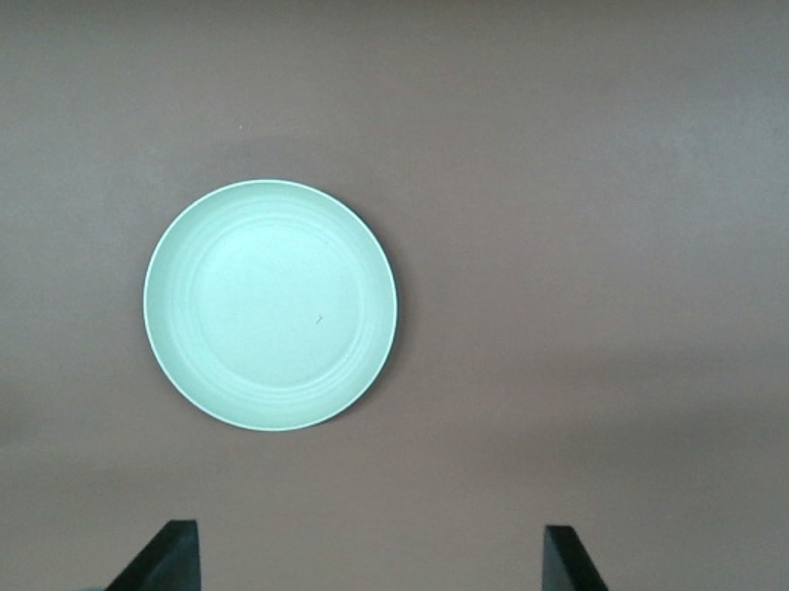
Operator: Going 0.17 meters along the direction the fingers point: short of the green plate at (271, 303) still? (Y/N)
Robot: Y.
Operator: How far apart sideways are the gripper tips and the green plate at (271, 303), and in what direction? Answer in a sentence.
Robot: I'd say 0.119 meters left.
